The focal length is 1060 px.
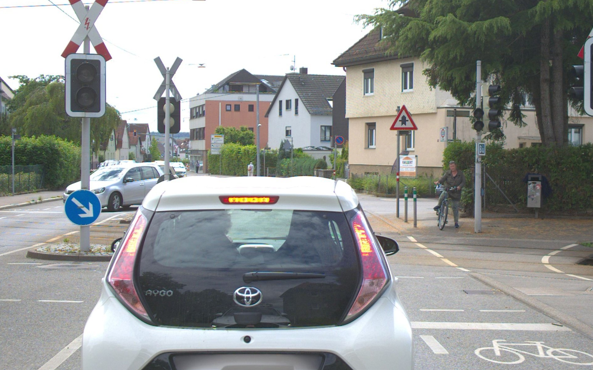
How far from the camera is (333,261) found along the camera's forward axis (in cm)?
504

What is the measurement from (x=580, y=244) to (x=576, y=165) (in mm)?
5218

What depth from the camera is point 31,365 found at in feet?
26.6

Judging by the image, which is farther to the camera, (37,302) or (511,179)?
(511,179)

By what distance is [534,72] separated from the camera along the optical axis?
27187mm

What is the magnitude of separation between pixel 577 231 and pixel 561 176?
9.72 feet

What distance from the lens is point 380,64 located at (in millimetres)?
55751

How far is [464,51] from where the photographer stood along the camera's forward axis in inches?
1007

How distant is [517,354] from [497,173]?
20096 mm

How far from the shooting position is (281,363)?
4921 millimetres

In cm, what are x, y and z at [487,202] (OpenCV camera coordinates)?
(447, 42, 2488)

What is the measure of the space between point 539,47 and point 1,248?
15601 millimetres

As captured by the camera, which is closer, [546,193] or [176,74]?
[546,193]

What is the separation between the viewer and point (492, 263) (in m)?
18.9

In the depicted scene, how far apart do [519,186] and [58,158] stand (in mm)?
32272

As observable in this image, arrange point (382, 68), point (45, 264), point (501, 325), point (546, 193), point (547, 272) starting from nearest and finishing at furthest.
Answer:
point (501, 325) → point (45, 264) → point (547, 272) → point (546, 193) → point (382, 68)

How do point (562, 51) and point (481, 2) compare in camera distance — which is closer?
point (481, 2)

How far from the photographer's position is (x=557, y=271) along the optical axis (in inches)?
704

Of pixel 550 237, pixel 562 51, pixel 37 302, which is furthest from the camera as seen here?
pixel 562 51

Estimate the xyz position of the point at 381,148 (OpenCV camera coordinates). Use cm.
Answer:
(450, -189, 5606)

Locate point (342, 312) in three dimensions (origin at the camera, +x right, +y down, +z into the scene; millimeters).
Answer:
(217, 600, 5022)

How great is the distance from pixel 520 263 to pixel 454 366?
11.0 metres

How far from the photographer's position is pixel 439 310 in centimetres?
1208
